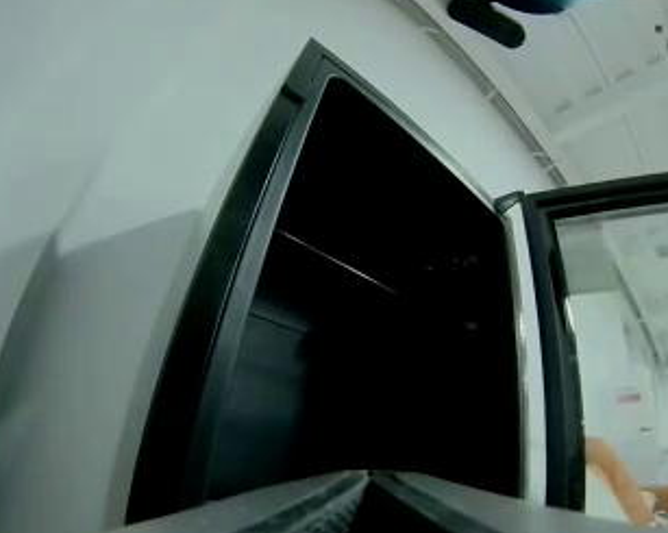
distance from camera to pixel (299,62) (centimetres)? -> 28.6
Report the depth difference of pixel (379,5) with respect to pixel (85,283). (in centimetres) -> 99.5
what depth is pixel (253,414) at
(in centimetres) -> 44.7
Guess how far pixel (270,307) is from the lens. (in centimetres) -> 52.3
